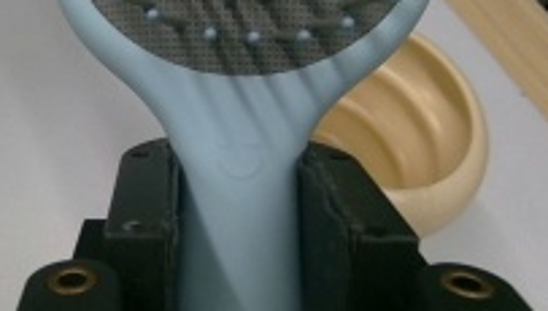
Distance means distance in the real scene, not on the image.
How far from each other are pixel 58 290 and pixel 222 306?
0.098 feet

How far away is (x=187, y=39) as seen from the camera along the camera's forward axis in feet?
0.306

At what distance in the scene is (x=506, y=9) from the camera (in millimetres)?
464

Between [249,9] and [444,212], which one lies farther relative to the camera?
[444,212]

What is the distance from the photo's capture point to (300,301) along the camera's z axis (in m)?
0.092

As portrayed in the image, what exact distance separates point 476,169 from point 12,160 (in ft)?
0.699

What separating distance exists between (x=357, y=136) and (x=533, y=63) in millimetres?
209

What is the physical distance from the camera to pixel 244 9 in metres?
0.094

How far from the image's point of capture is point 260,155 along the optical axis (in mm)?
94

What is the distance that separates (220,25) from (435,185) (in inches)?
5.82

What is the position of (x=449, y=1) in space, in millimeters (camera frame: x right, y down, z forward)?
(125, -112, 451)

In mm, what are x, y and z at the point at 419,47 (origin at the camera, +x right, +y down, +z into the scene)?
(60, -46, 260)

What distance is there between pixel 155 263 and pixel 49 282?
1.3cm

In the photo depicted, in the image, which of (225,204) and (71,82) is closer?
(225,204)

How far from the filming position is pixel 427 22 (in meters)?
0.408

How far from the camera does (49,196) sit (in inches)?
11.05

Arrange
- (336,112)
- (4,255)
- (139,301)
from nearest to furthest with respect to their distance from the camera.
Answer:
(139,301), (4,255), (336,112)

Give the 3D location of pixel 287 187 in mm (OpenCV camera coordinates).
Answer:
(2, 5, 95)

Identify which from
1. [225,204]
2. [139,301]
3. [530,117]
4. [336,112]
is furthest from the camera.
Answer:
[530,117]

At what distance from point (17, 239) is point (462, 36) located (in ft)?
1.006

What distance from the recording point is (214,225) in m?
0.091

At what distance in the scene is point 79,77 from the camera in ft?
1.038

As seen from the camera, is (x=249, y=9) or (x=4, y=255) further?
(x=4, y=255)
